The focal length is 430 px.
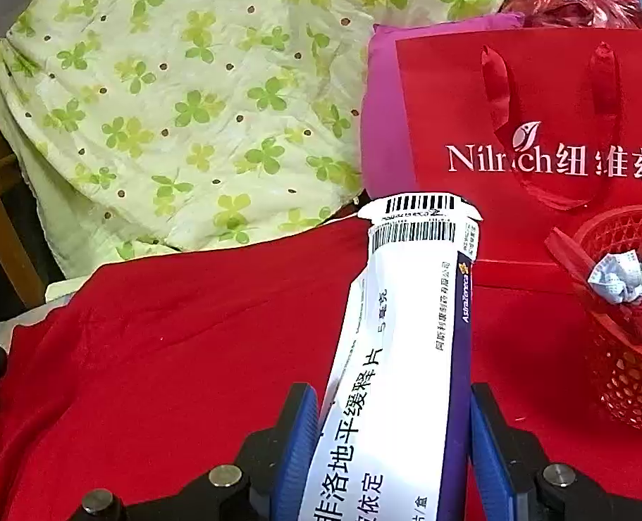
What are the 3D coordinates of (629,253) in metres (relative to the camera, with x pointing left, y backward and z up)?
(-0.216, -0.250, 0.007)

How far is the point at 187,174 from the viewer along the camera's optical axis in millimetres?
1042

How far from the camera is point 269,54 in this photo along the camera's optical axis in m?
1.03

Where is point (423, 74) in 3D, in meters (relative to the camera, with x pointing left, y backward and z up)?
(-0.114, -0.464, 0.219)

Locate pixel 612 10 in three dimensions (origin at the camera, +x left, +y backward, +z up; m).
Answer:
(-0.375, -0.413, 0.350)

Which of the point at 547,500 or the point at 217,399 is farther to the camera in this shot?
the point at 217,399

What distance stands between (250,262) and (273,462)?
2.514 ft

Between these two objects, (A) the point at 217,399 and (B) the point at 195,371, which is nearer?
(A) the point at 217,399

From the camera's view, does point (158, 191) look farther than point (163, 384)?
Yes

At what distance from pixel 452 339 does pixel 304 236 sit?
78.4 centimetres

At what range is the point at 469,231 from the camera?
5.24 inches

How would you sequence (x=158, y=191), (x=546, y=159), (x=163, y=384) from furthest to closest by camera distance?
(x=158, y=191)
(x=163, y=384)
(x=546, y=159)

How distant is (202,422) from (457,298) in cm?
46.4

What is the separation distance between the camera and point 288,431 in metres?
0.10

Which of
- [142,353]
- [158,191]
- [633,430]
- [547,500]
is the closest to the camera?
[547,500]

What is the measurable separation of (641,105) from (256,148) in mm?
885

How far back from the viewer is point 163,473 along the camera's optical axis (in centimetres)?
44.0

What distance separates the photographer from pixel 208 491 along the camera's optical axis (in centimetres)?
7.5

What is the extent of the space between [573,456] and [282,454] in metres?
0.34

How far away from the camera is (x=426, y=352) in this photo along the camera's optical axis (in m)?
0.11

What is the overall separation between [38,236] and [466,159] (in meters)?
1.16

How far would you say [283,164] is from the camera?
3.439 ft

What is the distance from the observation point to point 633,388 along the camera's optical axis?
0.906 feet
